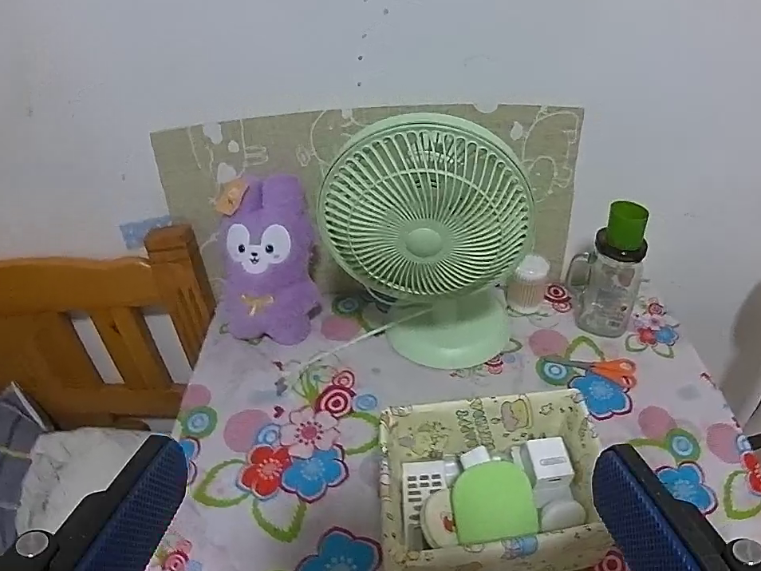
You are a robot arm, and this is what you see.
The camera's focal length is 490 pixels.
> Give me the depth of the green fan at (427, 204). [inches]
17.2 in
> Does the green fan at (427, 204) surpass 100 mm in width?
yes
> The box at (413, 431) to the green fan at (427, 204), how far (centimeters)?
21.4 cm
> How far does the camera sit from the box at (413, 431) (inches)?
18.2 in
